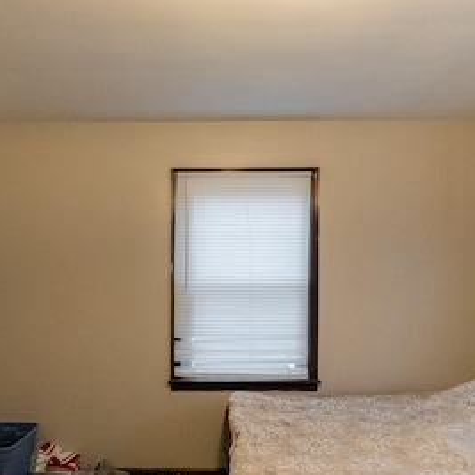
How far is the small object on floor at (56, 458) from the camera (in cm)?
298.4
